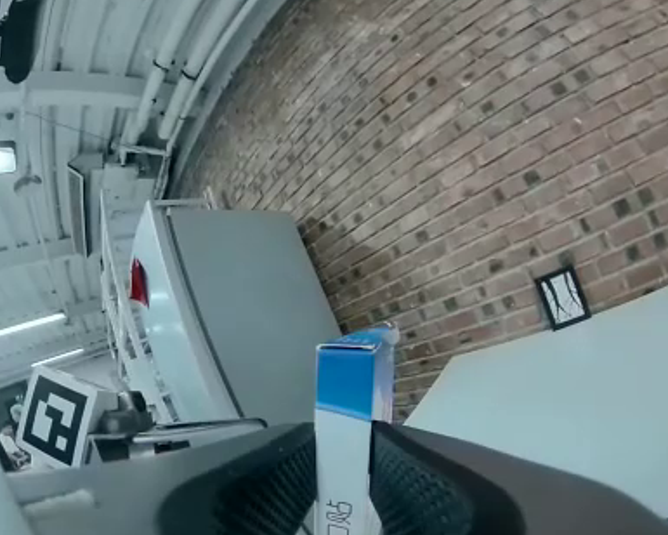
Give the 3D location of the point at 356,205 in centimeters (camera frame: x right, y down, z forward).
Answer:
(8.2, -22.9, 96.4)

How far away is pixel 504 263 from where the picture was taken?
66.9cm

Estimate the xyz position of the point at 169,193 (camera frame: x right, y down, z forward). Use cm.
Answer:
(-144.6, -67.3, 210.4)

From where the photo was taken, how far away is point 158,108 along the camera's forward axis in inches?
56.22

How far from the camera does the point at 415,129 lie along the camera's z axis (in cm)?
78.4

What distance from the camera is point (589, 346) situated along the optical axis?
1.328 ft

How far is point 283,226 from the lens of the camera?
102.0cm

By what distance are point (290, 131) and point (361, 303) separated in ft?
2.69

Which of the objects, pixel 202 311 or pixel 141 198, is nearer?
pixel 202 311

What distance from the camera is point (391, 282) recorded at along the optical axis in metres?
0.91

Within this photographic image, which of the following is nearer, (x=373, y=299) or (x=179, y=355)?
(x=179, y=355)

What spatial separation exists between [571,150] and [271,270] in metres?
0.96

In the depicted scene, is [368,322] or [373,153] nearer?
[373,153]

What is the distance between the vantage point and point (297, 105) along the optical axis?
1.08 meters

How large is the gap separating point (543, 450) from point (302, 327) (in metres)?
0.74

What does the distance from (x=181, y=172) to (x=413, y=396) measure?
89.08 inches

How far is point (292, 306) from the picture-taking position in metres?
0.88

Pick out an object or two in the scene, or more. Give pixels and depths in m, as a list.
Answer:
- small box (351, 455): 0.091 m
